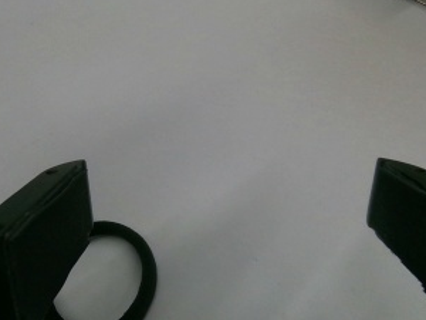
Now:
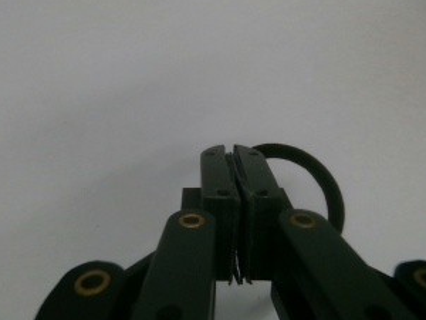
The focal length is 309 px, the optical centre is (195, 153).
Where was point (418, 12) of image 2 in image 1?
[349, 14]
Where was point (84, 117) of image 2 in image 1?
[71, 125]
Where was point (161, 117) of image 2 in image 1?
[143, 117]
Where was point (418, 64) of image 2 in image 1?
[358, 53]
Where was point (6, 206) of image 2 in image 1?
hidden
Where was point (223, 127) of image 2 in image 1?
[201, 119]
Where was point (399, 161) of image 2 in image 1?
[358, 129]
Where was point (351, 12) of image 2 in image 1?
[295, 18]
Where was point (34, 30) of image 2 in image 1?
[12, 58]
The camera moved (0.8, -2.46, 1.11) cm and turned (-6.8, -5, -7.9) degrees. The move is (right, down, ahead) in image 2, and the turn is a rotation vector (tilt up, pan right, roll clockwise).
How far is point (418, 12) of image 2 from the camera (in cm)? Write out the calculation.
Same point in image 1: (349, 14)
Lens distortion: small
Corrected for the turn = (349, 14) rotated by (6.8, 5, 7.9) degrees = (418, -14)
Disparity in y = -14 - 12 = -26 px
Pixels from centre = -14 - 153 = -167 px
Depth = (focal length × move down - pixels from centre × move ahead) / disparity = (309 × (-2.46) - (-167) × 1.11) / (-26) = (-760.14 - (-185.37)) / (-26) = -574.77 / (-26) = 22.1 cm
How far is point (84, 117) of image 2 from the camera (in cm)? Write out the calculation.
Same point in image 1: (71, 125)
Lens distortion: small
Corrected for the turn = (71, 125) rotated by (6.8, 5, 7.9) degrees = (106, 74)
Disparity in y = 74 - 117 = -43 px
Pixels from centre = 74 - 153 = -79 px
Depth = (focal length × move down - pixels from centre × move ahead) / disparity = (309 × (-2.46) - (-79) × 1.11) / (-43) = (-760.14 - (-87.69)) / (-43) = -672.45 / (-43) = 15.6 cm
